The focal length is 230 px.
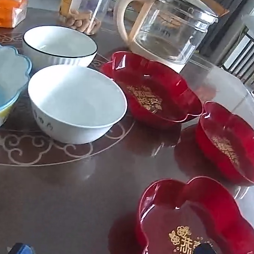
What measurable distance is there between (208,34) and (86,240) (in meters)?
2.686

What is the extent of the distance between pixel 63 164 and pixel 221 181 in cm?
24.1

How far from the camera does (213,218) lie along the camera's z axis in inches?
10.50

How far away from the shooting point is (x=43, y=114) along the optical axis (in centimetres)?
21.3

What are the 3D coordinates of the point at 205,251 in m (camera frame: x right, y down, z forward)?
(0.038, 0.055, 0.092)

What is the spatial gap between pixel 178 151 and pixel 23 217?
23.6 cm

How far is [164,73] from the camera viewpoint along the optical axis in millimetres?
440

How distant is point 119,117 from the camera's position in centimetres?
24.7

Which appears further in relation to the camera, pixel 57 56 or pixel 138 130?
pixel 138 130

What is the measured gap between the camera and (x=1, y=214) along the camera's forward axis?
18.1 centimetres

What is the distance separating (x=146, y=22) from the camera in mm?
487

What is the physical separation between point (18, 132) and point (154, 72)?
0.280m

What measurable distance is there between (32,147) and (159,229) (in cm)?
16.8

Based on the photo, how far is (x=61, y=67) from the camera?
27.6 centimetres

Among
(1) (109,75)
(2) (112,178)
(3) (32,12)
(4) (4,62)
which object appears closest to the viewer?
(2) (112,178)

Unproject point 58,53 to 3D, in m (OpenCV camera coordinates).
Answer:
(-0.110, -0.127, 0.365)

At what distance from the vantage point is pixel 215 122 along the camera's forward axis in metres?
0.434

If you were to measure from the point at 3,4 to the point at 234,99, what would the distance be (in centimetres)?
62.0

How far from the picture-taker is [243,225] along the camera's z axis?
0.806 feet

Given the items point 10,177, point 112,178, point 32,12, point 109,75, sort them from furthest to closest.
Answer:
point 32,12 → point 109,75 → point 112,178 → point 10,177

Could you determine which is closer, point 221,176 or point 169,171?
point 169,171

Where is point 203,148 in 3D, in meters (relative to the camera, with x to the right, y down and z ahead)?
(0.119, 0.030, 0.345)

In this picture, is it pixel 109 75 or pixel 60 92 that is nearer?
pixel 60 92
